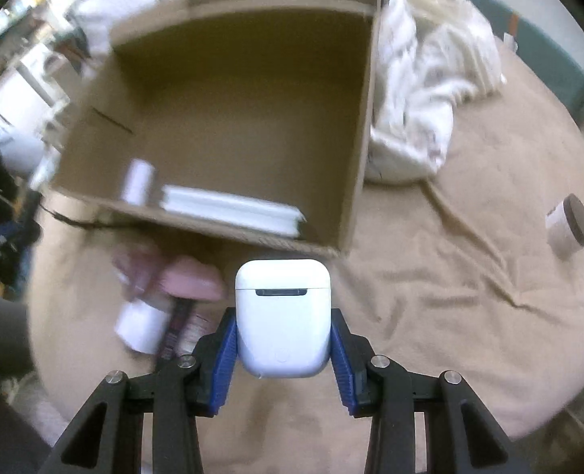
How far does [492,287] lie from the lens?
18.0cm

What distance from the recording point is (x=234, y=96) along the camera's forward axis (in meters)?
0.25

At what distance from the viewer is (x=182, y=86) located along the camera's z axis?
0.860 feet

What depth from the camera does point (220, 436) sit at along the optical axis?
0.508ft

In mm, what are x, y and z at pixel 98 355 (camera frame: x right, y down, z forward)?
(-205, 122, 180)

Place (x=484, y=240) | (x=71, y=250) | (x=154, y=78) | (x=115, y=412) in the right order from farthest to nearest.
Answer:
1. (x=154, y=78)
2. (x=71, y=250)
3. (x=484, y=240)
4. (x=115, y=412)

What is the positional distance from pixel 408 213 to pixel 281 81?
19.7cm

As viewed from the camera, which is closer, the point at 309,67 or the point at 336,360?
the point at 336,360

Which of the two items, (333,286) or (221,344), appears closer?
(221,344)

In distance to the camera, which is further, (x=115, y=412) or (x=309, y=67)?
(x=309, y=67)

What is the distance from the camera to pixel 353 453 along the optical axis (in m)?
0.15

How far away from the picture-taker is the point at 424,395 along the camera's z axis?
2.30 inches

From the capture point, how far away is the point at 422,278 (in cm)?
19.7

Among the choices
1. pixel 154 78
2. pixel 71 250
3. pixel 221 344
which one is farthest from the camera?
pixel 154 78

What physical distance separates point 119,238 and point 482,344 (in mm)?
399

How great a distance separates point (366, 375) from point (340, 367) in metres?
0.01

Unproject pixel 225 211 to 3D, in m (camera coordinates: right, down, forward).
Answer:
(-0.054, -0.021, 0.198)

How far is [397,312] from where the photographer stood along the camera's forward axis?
18.8 cm

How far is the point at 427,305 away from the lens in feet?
0.61

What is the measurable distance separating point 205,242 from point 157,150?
0.14 metres

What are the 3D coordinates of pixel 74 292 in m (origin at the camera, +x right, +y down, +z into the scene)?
(-0.262, 0.062, 0.206)

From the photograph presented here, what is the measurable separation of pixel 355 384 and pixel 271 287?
5.0 centimetres

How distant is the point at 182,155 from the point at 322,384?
0.27 m
